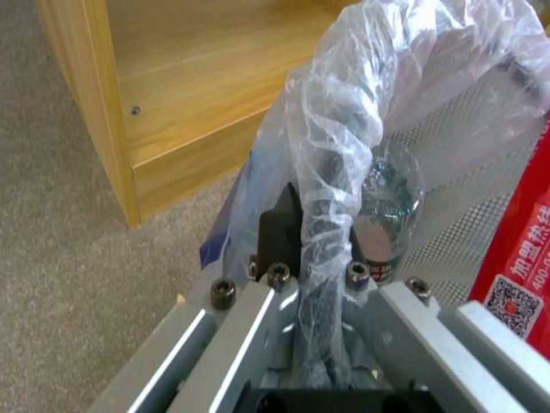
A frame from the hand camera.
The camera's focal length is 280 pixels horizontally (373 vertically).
- With the spot at pixel (20,284) as zero, what's the depth of the spot at pixel (35,53)?
[A] 132.1 cm [B] 16.9 cm [C] 66.5 cm [D] 33.5 cm
- [B]
- With the spot at pixel (435,87) as zero, what's the depth of the spot at pixel (117,237)?
[A] 7.8 cm [B] 13.0 cm [C] 4.7 cm [D] 21.7 cm
- [D]
- In three-dimensional space, how far apart are the spot at pixel (79,279) and the spot at pixel (117,237)?
[A] 11.0 cm [B] 5.9 cm
- [B]
- does the spot at pixel (88,355) exceed 65 cm in distance from the camera
[A] No [B] Yes
- [A]
